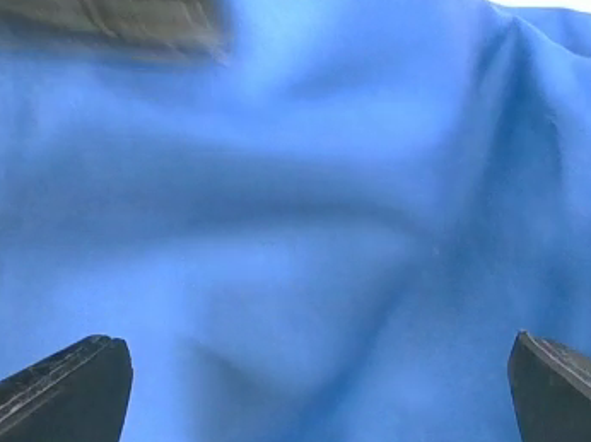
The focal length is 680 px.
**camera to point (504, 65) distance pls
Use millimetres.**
I'd estimate 219 millimeters.

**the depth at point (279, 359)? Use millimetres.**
Estimated at 233 millimeters.

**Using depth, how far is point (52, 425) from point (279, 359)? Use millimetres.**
My estimate is 129 millimeters.

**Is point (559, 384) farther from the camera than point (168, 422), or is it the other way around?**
Point (168, 422) sits farther back.

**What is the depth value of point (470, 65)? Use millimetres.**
Its depth is about 222 millimeters.

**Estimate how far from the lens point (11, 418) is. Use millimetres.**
Estimated at 96 millimeters.

